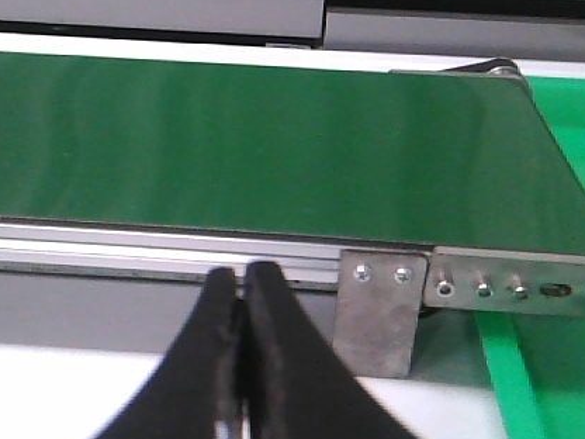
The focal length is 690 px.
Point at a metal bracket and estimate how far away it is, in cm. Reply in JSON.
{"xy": [378, 282], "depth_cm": 27.6}
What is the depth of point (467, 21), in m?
0.576
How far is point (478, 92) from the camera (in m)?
0.379
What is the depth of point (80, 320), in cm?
32.6
